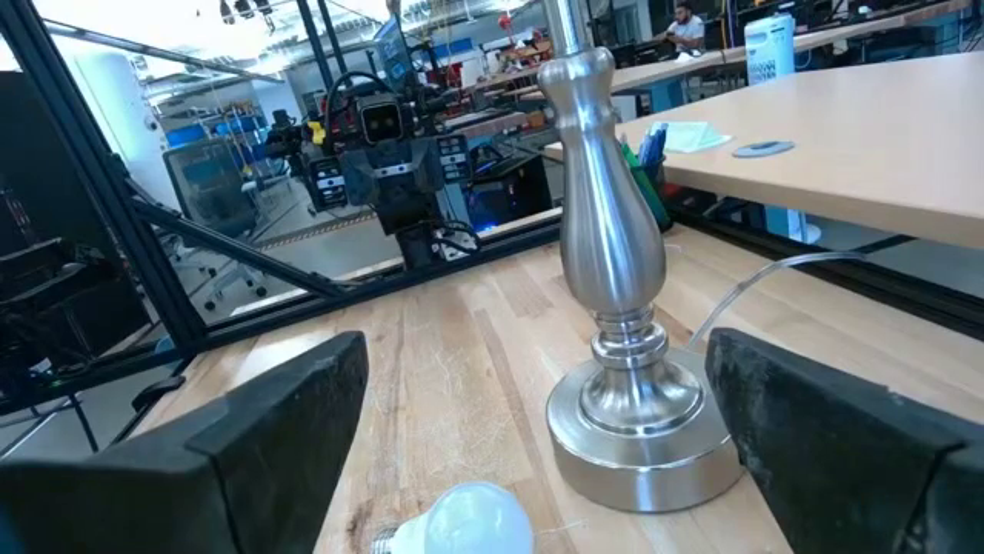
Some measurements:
<question>how far do my fingers have to go to hit the lightbulb at (x=477, y=522), each way</question>
<answer>left 2 centimeters, down 14 centimeters, forward 8 centimeters</answer>
